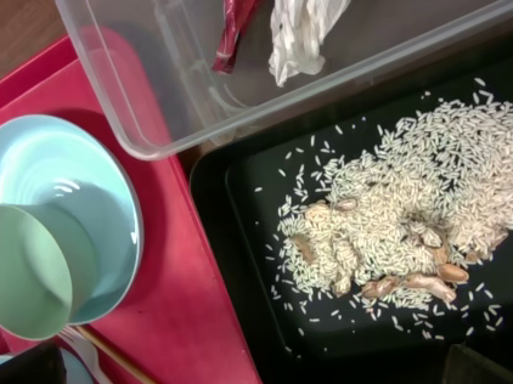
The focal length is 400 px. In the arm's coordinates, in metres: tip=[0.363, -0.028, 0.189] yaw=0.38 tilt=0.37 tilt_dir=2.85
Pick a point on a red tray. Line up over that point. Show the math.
Red tray: at (172, 327)
Spot straight below the gripper: (334, 215)
Gap right in the image ≈ -0.135 m
Gap up in the image ≈ -0.109 m
Image right, in the arm's axes = (cos(yaw), sin(yaw)) = (cos(0.38), sin(0.38)) = (0.929, 0.371)
Image up, in the arm's axes = (-sin(yaw), cos(yaw)) = (-0.371, 0.929)
Move = gap right × image right + gap up × image up = -0.135 × (0.929, 0.371) + (-0.109) × (-0.371, 0.929) = (-0.085, -0.151) m
Target = tip + move = (0.363, -0.028) + (-0.085, -0.151) = (0.278, -0.179) m
Length of the move = √((-0.085)² + (-0.151)²) = 0.173 m
Lined up already (within 0.02 m)? 0.173 ≥ 0.02, so no
